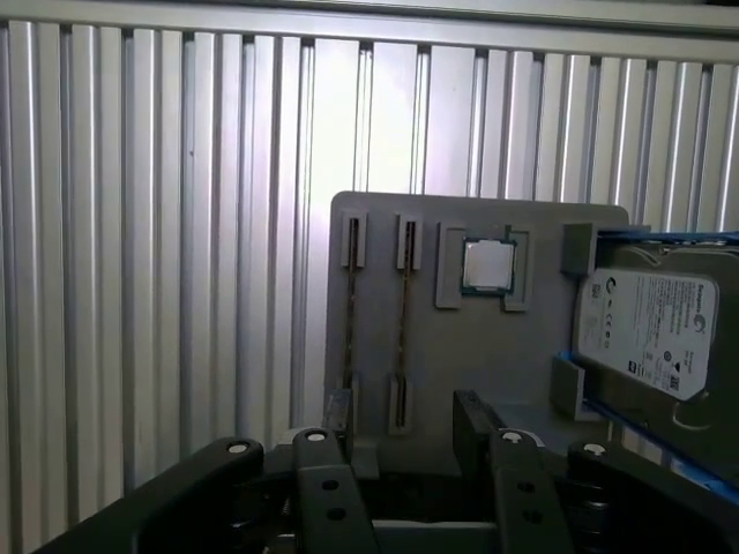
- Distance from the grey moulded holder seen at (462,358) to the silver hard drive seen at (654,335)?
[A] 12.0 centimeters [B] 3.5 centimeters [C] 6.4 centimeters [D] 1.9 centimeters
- [A] 12.0 centimeters
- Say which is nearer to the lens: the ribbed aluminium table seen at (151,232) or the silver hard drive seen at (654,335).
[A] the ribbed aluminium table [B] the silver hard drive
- [B] the silver hard drive
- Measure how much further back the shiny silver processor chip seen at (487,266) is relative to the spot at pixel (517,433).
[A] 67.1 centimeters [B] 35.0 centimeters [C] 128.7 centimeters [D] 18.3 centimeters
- [D] 18.3 centimeters
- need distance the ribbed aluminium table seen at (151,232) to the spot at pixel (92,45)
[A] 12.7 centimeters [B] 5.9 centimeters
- [A] 12.7 centimeters
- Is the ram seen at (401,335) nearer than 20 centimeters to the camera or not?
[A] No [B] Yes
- [A] No
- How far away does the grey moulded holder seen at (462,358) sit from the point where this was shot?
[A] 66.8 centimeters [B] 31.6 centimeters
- [B] 31.6 centimeters
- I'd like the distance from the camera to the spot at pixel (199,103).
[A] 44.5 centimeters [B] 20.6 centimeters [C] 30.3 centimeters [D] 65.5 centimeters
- [C] 30.3 centimeters
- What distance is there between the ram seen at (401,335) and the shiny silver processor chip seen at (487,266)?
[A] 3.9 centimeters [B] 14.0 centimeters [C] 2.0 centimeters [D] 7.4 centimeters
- [D] 7.4 centimeters
